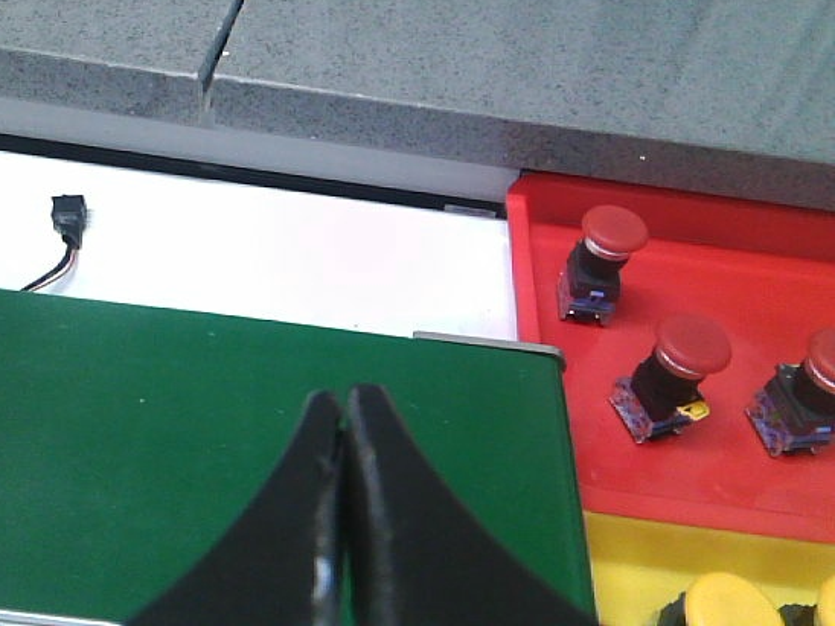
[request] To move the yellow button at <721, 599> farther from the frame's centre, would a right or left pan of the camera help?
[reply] Left
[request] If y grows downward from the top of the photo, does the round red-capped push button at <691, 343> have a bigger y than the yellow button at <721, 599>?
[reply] No
